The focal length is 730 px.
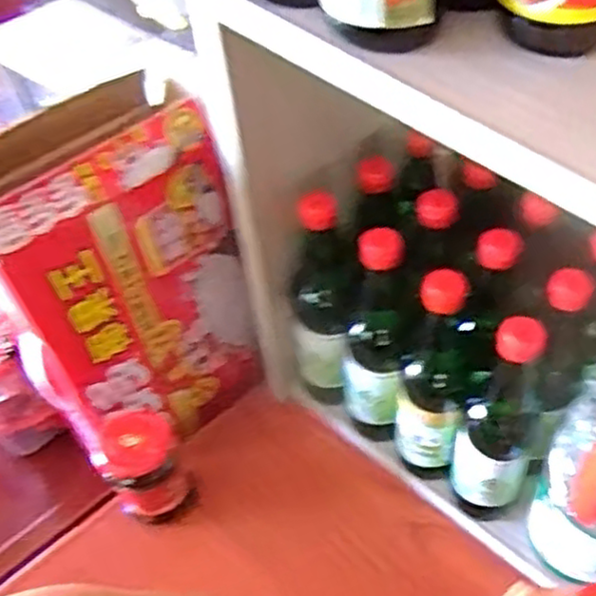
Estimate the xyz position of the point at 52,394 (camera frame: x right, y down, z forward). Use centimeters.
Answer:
(-23.4, 9.9, 76.8)

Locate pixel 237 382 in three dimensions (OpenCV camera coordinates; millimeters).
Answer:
(-66, 101, 870)

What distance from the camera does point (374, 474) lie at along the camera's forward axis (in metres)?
0.739

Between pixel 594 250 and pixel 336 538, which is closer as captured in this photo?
pixel 594 250

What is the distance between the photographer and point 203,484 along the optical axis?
2.575 feet

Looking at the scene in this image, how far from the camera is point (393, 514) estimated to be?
0.729 meters

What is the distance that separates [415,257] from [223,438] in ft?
0.935

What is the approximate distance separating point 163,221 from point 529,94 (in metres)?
0.369

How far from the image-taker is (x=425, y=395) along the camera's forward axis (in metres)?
0.622

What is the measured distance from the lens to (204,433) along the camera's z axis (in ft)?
2.663

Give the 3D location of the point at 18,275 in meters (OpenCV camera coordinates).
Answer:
(-0.209, -0.014, 0.619)

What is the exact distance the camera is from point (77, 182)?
0.607 m

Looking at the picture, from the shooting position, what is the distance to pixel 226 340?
837 millimetres

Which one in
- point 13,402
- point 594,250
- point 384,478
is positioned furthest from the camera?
point 13,402

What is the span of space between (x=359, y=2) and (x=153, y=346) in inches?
16.64

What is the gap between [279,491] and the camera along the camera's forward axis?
76.6 centimetres

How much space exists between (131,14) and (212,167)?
0.520 feet

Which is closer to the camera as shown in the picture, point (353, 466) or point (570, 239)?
point (570, 239)

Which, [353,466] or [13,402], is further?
[13,402]

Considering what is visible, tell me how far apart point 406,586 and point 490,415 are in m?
0.243

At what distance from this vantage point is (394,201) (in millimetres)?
730

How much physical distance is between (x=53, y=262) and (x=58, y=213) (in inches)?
1.64

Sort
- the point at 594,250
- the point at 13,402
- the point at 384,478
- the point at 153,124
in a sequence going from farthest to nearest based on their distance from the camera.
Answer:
1. the point at 13,402
2. the point at 384,478
3. the point at 153,124
4. the point at 594,250
